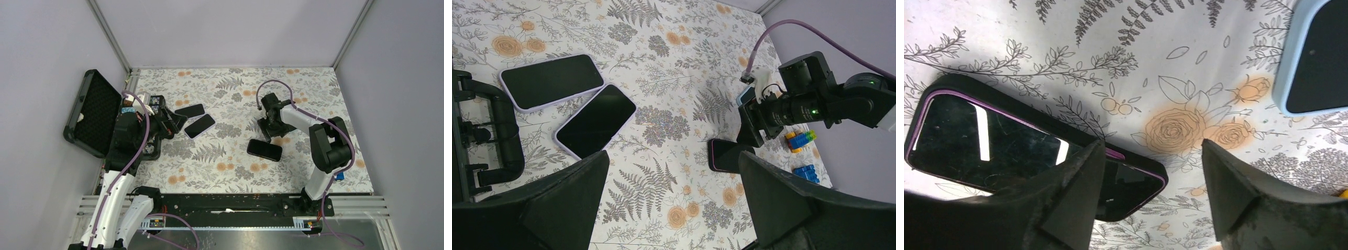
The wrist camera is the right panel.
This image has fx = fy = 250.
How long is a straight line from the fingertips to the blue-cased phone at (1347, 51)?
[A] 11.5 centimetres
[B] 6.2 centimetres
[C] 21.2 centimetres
A
